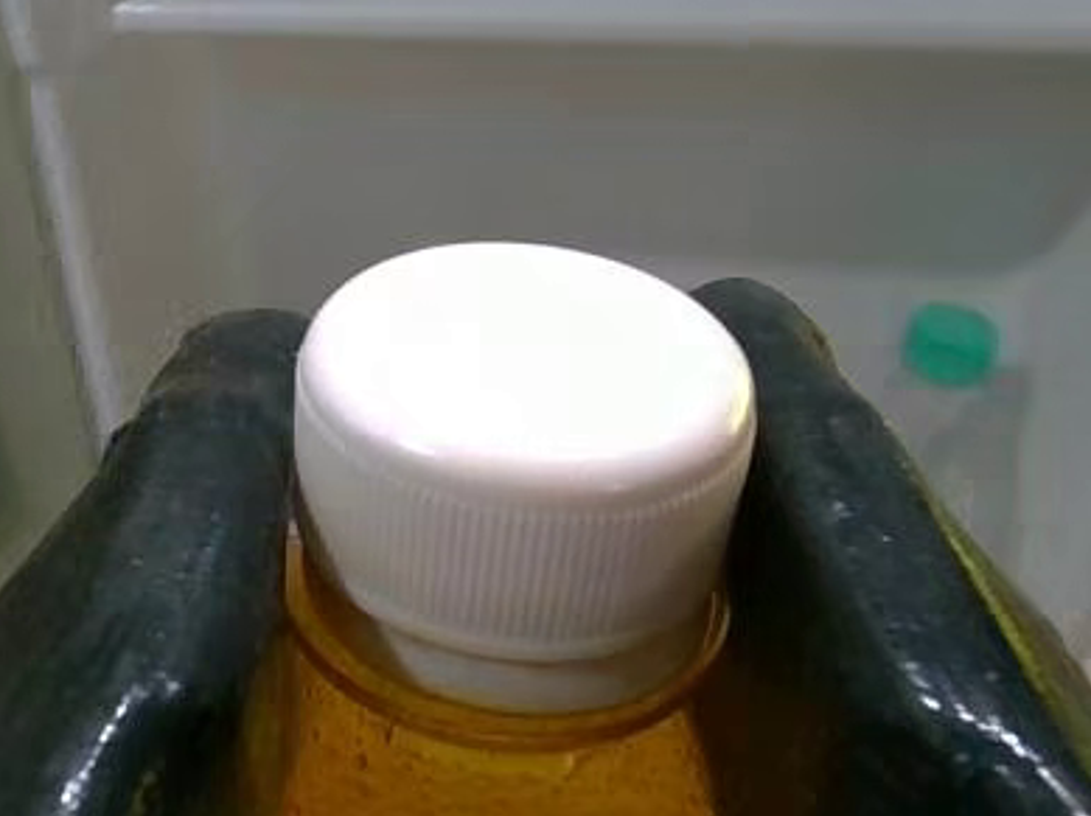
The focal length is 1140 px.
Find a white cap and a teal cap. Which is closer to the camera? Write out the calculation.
White cap: at (523, 413), depth ≈ 6.6 cm
Teal cap: at (946, 343), depth ≈ 34.6 cm
Depths: 6.6 < 34.6
Closer to the camera: white cap
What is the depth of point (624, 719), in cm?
7.0
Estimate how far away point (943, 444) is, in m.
0.363
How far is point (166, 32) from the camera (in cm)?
31.7
